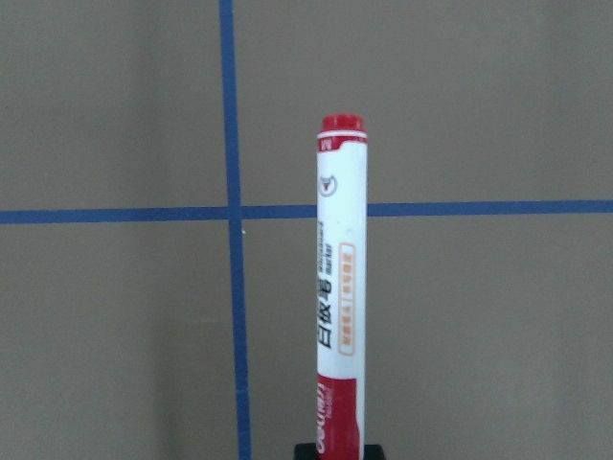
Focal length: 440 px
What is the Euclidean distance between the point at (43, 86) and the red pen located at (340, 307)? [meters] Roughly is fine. Around 0.31 meters.
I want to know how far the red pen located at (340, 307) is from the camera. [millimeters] I'd estimate 127 millimeters.
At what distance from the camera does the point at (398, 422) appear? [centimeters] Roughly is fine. I'd say 34 centimeters.
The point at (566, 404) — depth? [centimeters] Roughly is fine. Looks like 35 centimeters.
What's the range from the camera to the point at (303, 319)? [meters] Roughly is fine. 0.34 meters from the camera.
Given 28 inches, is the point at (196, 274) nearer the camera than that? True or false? true
